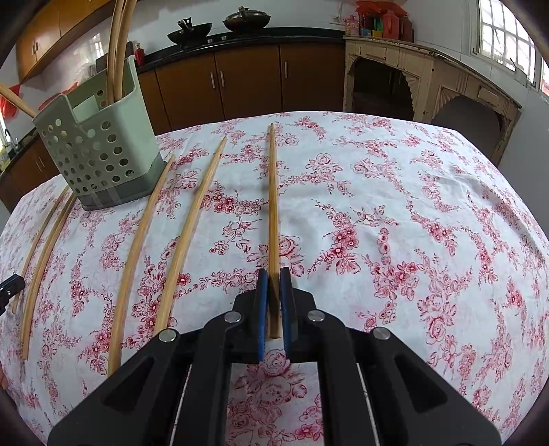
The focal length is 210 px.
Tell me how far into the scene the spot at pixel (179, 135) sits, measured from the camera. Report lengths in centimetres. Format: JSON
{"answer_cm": 28.3}
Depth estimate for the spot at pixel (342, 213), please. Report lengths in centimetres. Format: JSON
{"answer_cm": 16.6}
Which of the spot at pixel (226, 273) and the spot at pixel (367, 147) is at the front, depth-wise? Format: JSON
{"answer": "spot at pixel (226, 273)"}
